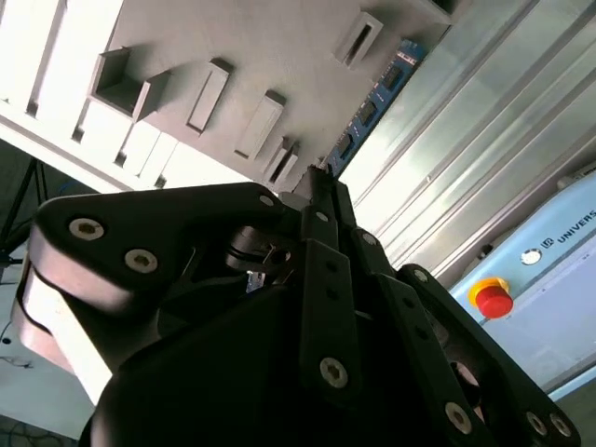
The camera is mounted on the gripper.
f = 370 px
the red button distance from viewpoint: 320 mm
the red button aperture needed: 27 mm
